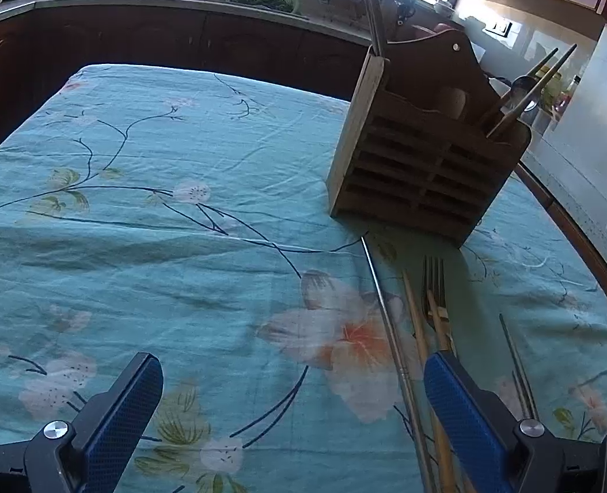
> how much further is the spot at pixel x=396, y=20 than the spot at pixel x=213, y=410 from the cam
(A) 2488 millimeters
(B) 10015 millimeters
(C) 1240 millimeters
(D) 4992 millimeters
C
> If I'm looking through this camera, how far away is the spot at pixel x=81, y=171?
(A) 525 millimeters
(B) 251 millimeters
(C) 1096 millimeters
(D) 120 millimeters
B
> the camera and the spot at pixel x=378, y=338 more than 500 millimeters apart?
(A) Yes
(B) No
B
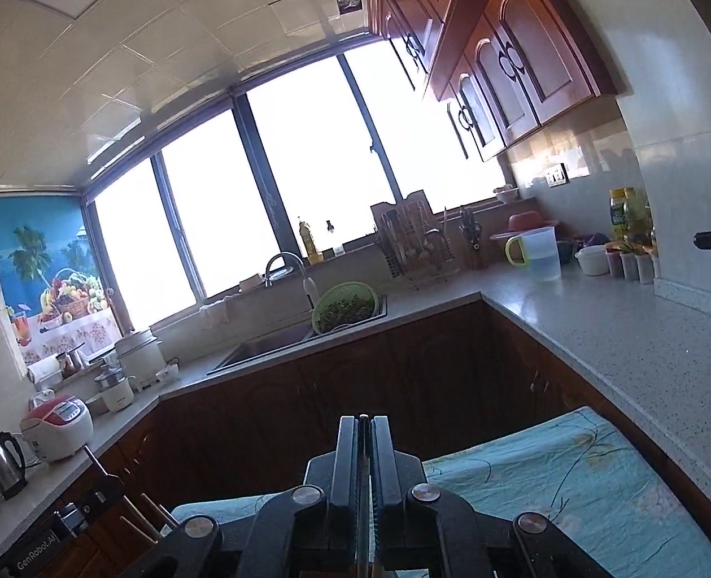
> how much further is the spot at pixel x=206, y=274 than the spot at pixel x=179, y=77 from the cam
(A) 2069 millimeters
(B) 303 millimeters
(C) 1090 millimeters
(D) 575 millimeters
D
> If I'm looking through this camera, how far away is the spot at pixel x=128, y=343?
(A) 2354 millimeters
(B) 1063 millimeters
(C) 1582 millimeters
C
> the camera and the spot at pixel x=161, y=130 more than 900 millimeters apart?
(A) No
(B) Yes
B
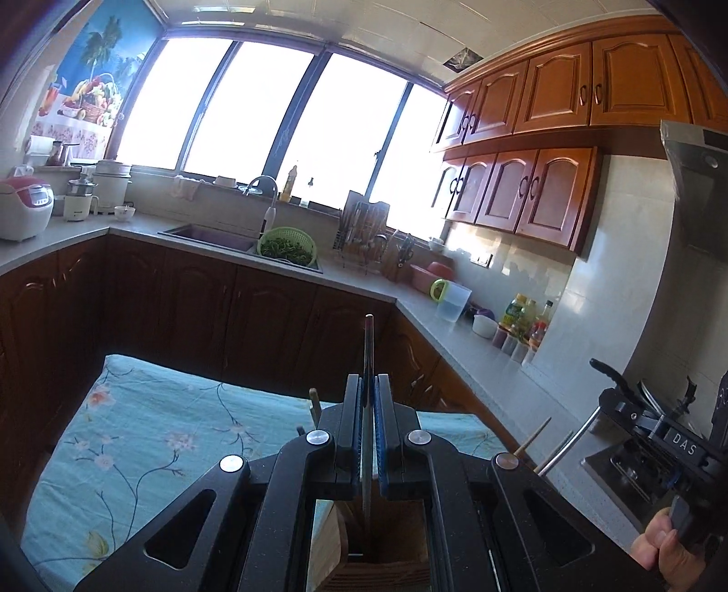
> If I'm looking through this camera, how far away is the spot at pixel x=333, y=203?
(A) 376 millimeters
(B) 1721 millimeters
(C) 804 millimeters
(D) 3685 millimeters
B
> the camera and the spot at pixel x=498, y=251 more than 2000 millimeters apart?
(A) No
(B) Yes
A
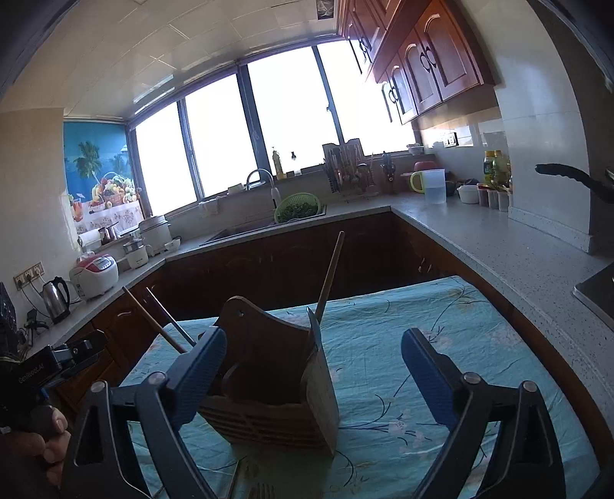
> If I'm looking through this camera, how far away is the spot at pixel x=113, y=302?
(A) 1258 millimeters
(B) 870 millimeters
B
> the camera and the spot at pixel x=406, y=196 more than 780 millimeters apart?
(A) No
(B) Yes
B
